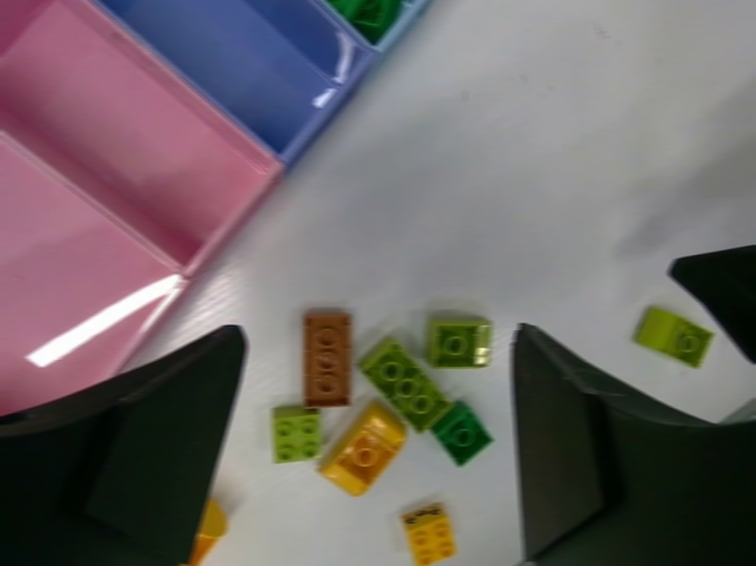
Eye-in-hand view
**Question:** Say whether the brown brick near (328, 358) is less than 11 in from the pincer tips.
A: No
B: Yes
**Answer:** B: Yes

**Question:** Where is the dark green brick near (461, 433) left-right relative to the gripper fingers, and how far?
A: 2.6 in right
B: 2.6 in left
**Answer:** A: 2.6 in right

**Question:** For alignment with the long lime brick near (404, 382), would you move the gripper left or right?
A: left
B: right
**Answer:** B: right

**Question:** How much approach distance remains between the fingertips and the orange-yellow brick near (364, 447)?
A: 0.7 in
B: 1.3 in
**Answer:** B: 1.3 in

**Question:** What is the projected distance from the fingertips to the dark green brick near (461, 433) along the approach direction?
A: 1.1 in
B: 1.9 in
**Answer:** B: 1.9 in

